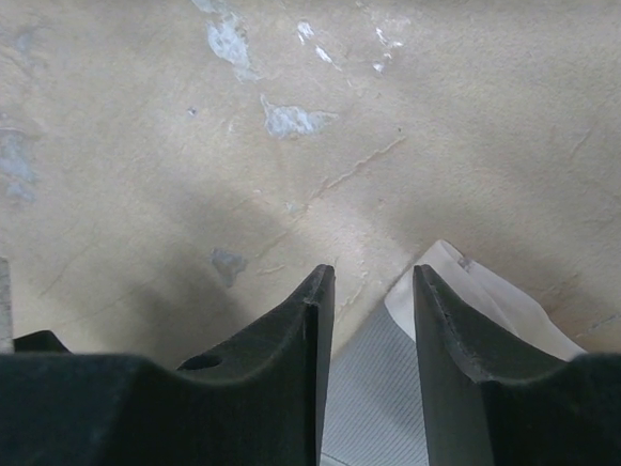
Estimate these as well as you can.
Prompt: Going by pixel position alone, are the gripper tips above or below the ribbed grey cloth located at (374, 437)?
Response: above

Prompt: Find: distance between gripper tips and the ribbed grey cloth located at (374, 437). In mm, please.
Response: 104 millimetres

